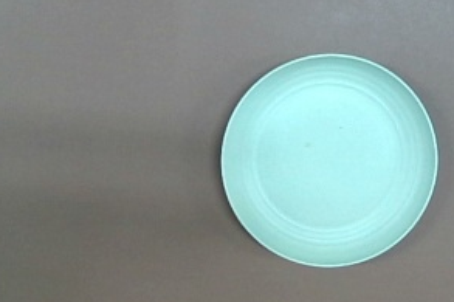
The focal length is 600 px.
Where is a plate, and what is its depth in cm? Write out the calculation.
Location: (329, 151)
Edge pixels: (222, 161), (436, 161)
Size in pixels = 436 - 222 = 214 px
True size ≈ 22.2 cm
Distance from the camera = focal length · true size / size in pixels = 600 · 22.2 / 214 = 62.2 cm
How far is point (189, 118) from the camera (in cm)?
63.7
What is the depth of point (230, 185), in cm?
62.4
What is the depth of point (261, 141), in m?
0.635
